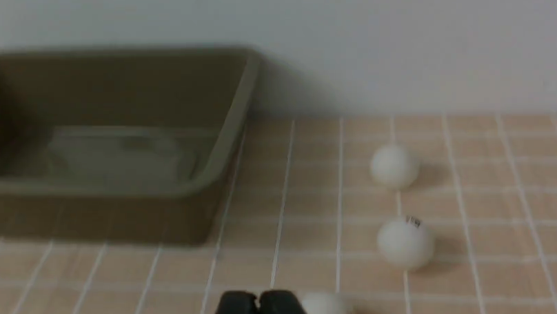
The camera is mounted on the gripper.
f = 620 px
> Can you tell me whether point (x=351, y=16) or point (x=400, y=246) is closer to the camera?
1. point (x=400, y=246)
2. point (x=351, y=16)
1.
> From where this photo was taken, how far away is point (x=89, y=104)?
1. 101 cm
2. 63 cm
2.
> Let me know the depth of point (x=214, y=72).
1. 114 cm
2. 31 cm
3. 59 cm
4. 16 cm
3.
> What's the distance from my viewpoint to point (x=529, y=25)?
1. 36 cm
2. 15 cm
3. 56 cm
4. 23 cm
3.
